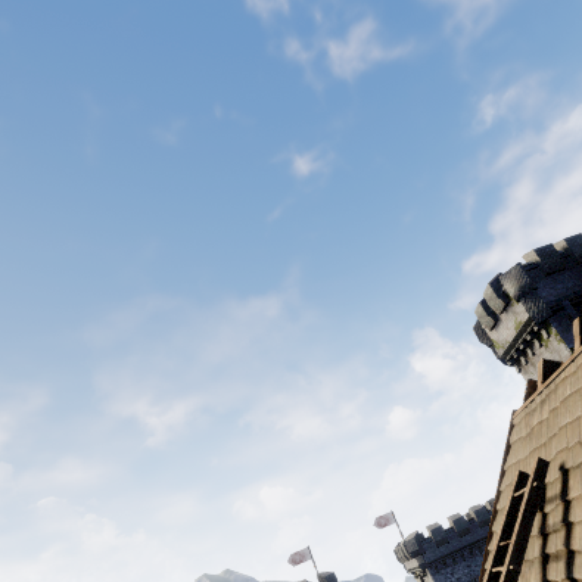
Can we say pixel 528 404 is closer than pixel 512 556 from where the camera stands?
No

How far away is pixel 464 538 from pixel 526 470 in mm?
46722

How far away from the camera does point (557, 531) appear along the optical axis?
194 inches

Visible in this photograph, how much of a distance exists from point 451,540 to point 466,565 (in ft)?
9.04

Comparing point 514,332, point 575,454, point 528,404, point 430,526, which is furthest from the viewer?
point 430,526

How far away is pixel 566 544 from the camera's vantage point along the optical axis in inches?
181

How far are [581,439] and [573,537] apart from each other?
1.05m

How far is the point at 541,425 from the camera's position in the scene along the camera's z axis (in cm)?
616

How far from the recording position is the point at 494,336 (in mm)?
31816

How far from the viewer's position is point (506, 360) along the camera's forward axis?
31.2 m

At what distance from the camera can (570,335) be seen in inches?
1017

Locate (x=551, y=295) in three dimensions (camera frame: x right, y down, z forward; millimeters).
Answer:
(15478, 431, 26938)

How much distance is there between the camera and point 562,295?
26.9 meters

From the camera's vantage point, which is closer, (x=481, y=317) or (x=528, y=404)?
(x=528, y=404)

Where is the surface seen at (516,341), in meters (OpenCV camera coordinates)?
(14.73, 3.43, 29.41)

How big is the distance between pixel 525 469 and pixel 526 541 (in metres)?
1.76

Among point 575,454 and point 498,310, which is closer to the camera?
point 575,454

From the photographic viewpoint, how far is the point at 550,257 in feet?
91.5

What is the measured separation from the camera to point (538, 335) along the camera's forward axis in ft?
91.2

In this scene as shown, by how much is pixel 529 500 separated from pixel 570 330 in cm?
2490

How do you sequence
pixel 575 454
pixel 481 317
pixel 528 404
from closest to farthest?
1. pixel 575 454
2. pixel 528 404
3. pixel 481 317

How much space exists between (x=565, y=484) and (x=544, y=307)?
2447 cm

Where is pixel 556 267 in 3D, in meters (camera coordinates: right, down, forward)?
(16.03, -1.23, 27.66)
